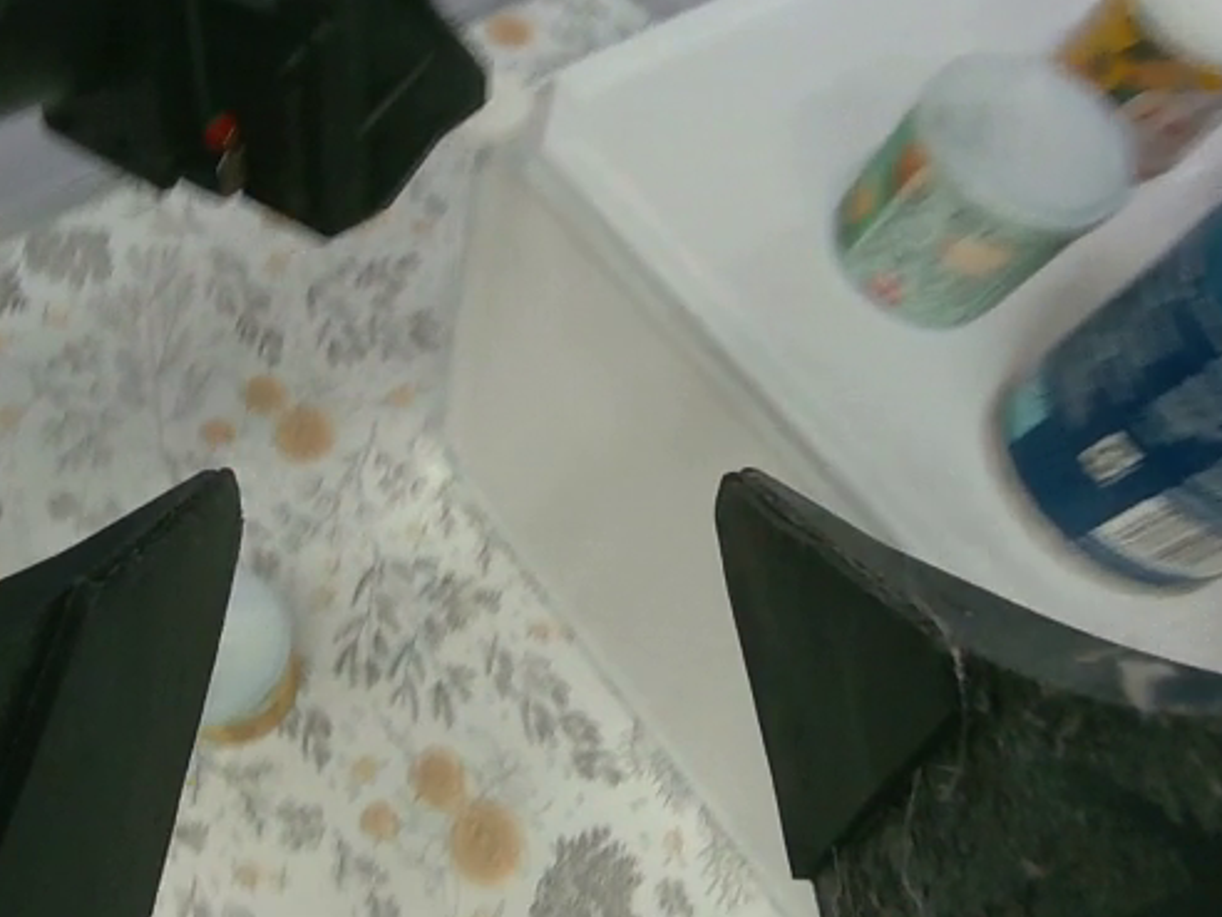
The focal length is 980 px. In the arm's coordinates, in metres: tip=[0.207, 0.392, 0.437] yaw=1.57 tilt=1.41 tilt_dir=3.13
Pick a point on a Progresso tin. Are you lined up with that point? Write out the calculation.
Progresso tin: pixel (1138, 423)
Going straight down, the gripper lands at: (420, 808)
Offset right in the picture ≈ 0.185 m
Offset up in the picture ≈ 0.059 m
Picture right, in the arm's axes = (cos(yaw), sin(yaw)) = (cos(1.57), sin(1.57)) = (0.001, 1.000)
Picture up, in the arm's axes = (-sin(yaw), cos(yaw)) = (-1.000, 0.001)
Move = offset right * picture right + offset up * picture up = 0.185 * (0.001, 1.000) + 0.059 * (-1.000, 0.001) = (-0.059, 0.185) m
New position = tip + move = (0.207, 0.392) + (-0.059, 0.185) = (0.148, 0.577) m
Distance to move = sqrt((-0.059)^2 + 0.185^2) = 0.194 m
Lined up (within 0.02 m)? 0.194 >= 0.02, so no
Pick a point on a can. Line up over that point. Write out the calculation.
Can: pixel (1007, 160)
Going straight down, the gripper lands at: (420, 808)
Offset right in the picture ≈ 0.165 m
Offset up in the picture ≈ 0.141 m
Picture right, in the arm's axes = (cos(yaw), sin(yaw)) = (cos(1.57), sin(1.57)) = (0.001, 1.000)
Picture up, in the arm's axes = (-sin(yaw), cos(yaw)) = (-1.000, 0.001)
Move = offset right * picture right + offset up * picture up = 0.165 * (0.001, 1.000) + 0.141 * (-1.000, 0.001) = (-0.141, 0.165) m
New position = tip + move = (0.207, 0.392) + (-0.141, 0.165) = (0.066, 0.557) m
Distance to move = sqrt((-0.141)^2 + 0.165^2) = 0.217 m
Lined up before the move (within 0.02 m)? 0.217 >= 0.02, so no
